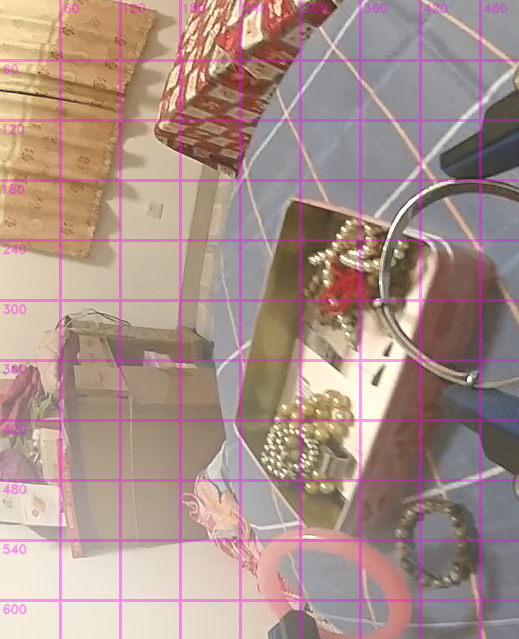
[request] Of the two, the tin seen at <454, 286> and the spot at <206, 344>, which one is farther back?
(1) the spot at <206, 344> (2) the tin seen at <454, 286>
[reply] (1)
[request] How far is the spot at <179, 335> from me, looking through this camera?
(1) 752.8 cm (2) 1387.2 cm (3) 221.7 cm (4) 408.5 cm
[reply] (3)
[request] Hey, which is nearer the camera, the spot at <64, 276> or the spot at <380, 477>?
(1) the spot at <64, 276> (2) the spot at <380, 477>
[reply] (2)
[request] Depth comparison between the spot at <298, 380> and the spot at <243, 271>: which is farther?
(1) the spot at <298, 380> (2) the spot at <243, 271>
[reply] (2)
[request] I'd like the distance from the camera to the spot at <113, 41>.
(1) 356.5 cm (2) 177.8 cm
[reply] (2)
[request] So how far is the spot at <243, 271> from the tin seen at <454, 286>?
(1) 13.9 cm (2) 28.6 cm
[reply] (2)
